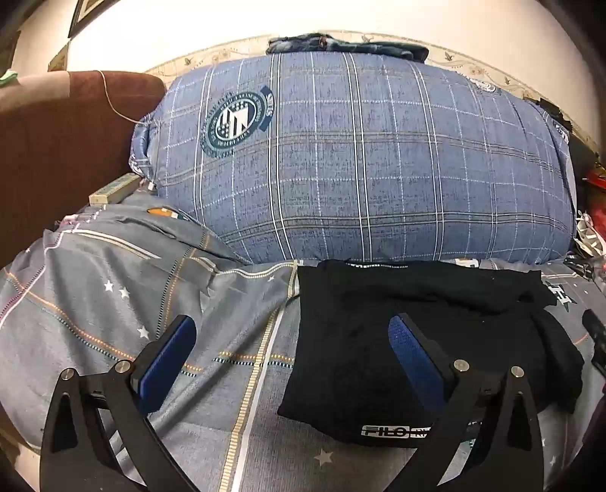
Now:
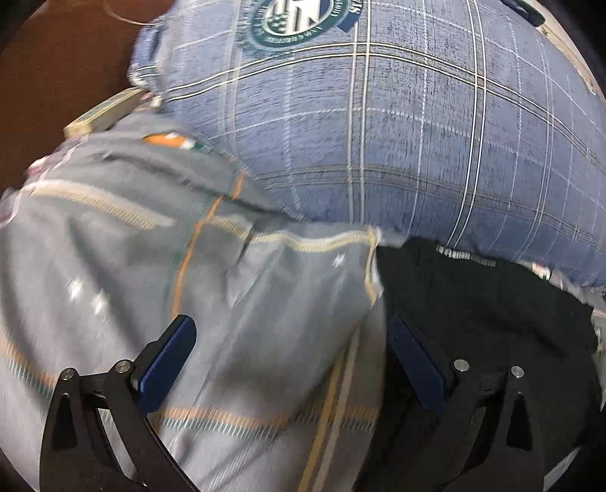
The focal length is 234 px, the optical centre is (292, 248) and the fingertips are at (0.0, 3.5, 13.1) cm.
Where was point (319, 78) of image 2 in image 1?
[250, 166]
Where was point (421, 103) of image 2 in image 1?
[315, 168]
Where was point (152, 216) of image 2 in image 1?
[155, 254]
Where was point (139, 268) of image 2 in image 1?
[148, 281]
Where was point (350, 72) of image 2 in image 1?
[268, 159]
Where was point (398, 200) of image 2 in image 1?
[311, 236]
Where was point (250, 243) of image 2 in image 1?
[215, 275]
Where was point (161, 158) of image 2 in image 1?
[158, 223]
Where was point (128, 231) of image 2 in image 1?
[141, 260]
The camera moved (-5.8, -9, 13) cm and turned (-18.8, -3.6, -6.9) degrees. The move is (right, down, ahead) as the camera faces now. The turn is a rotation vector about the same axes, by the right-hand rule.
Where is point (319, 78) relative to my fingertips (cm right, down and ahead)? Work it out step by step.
Same point in image 1: (250, 166)
Lens distortion: too large to triangulate
Depth by eye ≈ 20.8 cm
Right of the camera ≈ 3.1 cm
Down from the camera ≈ -18.9 cm
From the fingertips = (right, down, depth) - fingertips = (3.1, -18.9, 20.8) - (0.0, 3.5, 13.1) = (3.1, -22.4, 7.7) cm
Would the fingertips close on that exact spot? no
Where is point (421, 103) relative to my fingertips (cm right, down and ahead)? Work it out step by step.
Same point in image 1: (315, 168)
Lens distortion: too large to triangulate
Depth by eye ≈ 19.4 cm
Right of the camera ≈ 14.5 cm
Down from the camera ≈ -16.2 cm
From the fingertips = (right, down, depth) - fingertips = (14.5, -16.2, 19.4) - (0.0, 3.5, 13.1) = (14.5, -19.7, 6.3) cm
Would the fingertips close on that exact spot? no
